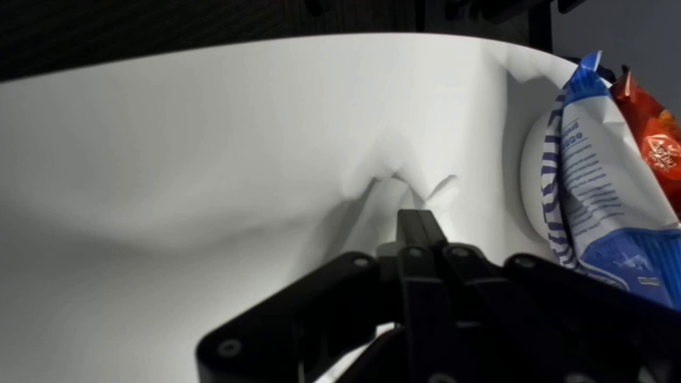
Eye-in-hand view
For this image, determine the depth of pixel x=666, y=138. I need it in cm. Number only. 27.0
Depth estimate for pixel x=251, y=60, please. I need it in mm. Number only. 156
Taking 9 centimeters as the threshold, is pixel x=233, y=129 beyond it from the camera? yes
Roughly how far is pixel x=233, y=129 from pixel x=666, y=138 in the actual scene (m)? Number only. 0.292
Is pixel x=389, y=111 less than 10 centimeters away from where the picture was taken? no
